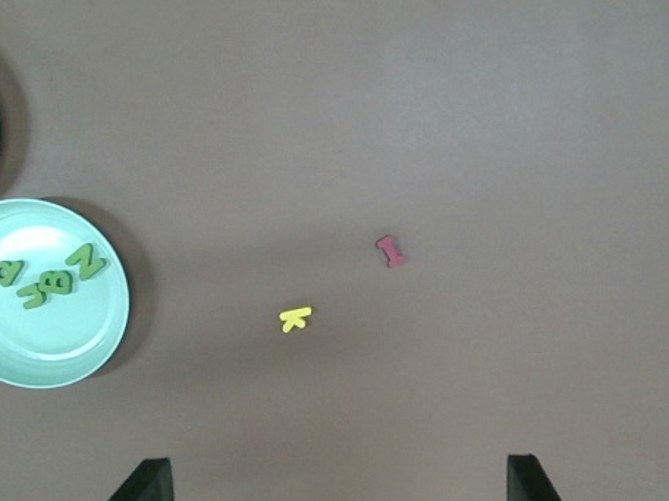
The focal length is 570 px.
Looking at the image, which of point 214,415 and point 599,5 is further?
point 214,415

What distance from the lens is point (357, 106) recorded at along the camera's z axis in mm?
576

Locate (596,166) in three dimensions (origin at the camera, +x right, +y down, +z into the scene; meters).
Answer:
(0.271, -0.087, 0.568)

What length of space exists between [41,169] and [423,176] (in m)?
0.39

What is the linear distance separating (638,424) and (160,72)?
0.64 meters

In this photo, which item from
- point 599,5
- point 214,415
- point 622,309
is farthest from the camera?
point 214,415

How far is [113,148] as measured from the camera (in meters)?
0.60

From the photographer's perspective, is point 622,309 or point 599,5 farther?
point 622,309

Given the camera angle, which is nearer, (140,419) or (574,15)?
(574,15)

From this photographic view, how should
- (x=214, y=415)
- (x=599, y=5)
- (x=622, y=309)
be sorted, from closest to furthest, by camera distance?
(x=599, y=5) → (x=622, y=309) → (x=214, y=415)

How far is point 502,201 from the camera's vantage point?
0.58 metres

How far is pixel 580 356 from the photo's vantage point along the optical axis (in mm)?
599

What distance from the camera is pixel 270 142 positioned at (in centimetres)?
58.8

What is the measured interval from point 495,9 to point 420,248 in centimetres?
25.0

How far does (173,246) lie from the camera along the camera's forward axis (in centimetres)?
61.2

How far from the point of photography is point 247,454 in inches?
25.28

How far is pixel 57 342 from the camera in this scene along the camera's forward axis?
2.067ft

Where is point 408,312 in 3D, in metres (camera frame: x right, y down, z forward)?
(0.080, 0.067, 0.605)

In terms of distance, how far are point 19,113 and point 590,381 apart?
2.184 feet

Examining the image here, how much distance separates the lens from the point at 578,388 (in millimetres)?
604

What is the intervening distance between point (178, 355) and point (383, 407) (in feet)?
0.76

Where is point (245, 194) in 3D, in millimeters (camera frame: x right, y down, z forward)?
(-91, -58, 598)

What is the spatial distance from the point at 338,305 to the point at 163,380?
210 millimetres
